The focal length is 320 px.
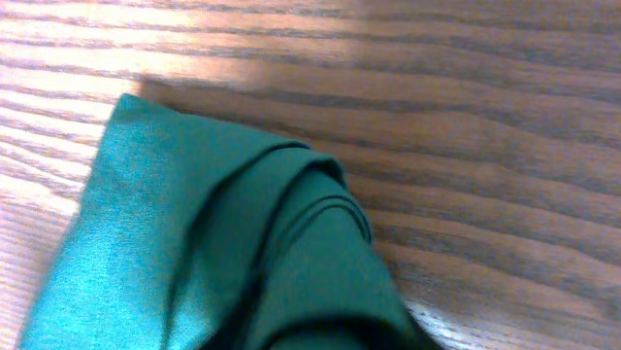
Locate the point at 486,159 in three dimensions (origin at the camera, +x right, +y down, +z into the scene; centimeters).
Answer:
(5.2, -0.5, 9.5)

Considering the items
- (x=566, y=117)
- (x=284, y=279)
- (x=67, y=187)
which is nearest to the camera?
(x=284, y=279)

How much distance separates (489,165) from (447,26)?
4.3cm

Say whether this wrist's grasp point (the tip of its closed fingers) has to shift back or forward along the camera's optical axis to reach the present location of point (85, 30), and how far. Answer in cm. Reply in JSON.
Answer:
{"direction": "forward", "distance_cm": 2.2}

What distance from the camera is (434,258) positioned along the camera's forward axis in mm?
102

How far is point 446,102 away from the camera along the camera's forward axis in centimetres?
9.5

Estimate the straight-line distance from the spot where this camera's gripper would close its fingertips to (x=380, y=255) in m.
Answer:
0.026

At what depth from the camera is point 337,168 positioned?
10.2cm

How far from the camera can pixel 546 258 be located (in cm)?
9.5

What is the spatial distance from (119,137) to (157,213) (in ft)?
0.105

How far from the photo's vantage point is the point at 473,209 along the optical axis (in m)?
0.097

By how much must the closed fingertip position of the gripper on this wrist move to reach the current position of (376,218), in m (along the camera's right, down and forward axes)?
(0.022, -0.020, 0.008)

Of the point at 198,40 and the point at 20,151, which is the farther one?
the point at 20,151

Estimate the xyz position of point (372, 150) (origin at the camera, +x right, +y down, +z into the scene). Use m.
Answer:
(0.019, -0.008, 0.101)

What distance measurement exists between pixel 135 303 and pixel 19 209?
8.4cm

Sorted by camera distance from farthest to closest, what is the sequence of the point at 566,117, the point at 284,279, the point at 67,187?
1. the point at 67,187
2. the point at 566,117
3. the point at 284,279

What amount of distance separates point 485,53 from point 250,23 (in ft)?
0.241

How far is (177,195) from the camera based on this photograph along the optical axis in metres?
0.095

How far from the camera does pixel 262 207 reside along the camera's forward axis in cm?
8.7

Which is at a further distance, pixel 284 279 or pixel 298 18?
pixel 298 18

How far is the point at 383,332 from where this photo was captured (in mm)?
61

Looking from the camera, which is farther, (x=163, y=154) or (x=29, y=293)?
(x=29, y=293)

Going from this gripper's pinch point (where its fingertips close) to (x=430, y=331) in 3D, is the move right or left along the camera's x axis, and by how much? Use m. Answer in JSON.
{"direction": "right", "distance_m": 0.040}

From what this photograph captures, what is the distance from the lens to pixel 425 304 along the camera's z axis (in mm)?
104

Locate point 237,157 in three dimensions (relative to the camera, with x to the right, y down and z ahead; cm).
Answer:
(-2.2, -0.5, 9.3)

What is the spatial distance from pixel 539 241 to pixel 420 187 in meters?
0.038

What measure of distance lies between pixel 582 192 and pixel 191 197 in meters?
0.114
